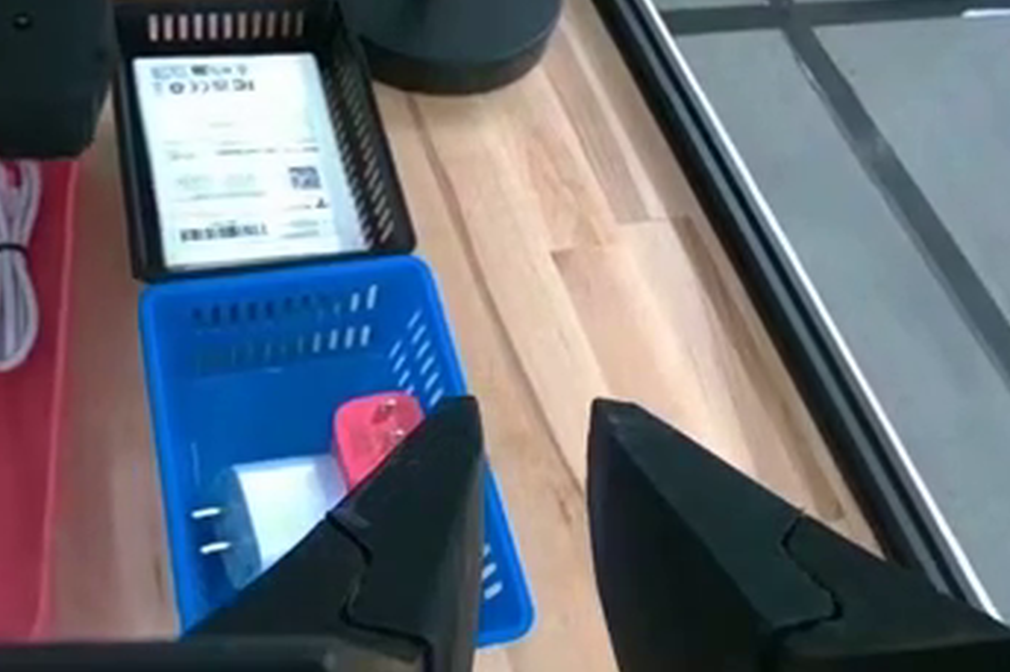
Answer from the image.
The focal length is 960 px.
Judging by the image, how wide do you think the label at (x=253, y=198) is (centimetres)?
=> 8.0 centimetres
How much distance separates the camera from the label at (x=253, y=198) (centimetres)?
=> 40.3 centimetres
dist the blue basket at (x=274, y=344) to the label at (x=253, y=198) (centimetres)?
=> 6.2 centimetres
